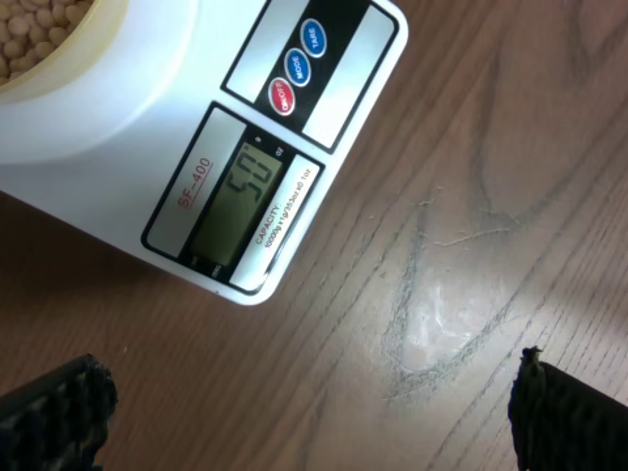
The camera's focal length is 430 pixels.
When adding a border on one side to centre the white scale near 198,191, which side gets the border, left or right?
left
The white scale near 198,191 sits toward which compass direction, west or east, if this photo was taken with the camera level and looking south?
east
